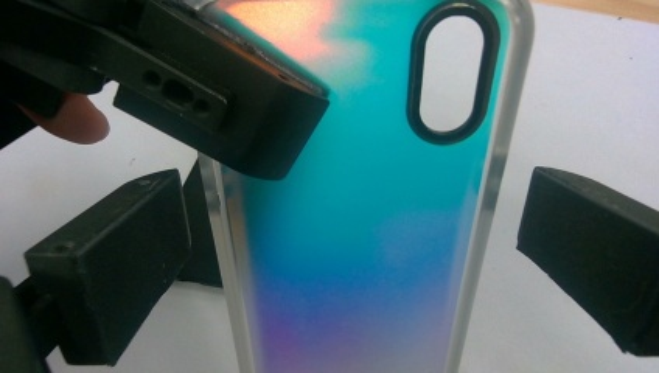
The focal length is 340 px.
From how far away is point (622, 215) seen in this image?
0.200ft

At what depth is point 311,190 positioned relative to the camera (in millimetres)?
84

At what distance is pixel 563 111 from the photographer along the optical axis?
243 millimetres

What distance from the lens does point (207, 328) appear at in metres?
0.20

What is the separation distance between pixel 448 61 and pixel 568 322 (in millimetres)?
223

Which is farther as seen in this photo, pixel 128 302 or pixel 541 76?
pixel 541 76

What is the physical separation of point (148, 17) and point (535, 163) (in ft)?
0.76

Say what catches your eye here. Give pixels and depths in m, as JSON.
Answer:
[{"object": "case", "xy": [366, 233], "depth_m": 0.089}]

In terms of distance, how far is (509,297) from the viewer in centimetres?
17.7

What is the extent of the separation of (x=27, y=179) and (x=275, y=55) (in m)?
0.36

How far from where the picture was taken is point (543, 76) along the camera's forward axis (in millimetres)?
266

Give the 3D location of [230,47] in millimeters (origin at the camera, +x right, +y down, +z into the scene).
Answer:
(-19, -27, 64)

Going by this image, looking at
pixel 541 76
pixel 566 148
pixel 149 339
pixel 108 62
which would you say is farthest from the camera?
pixel 541 76

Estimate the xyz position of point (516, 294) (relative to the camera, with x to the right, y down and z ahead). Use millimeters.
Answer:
(99, 57, 177)

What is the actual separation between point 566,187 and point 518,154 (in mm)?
178

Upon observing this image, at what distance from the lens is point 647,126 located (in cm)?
22.1

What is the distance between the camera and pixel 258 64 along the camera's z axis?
0.217ft

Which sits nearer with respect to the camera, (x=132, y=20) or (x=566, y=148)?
(x=132, y=20)
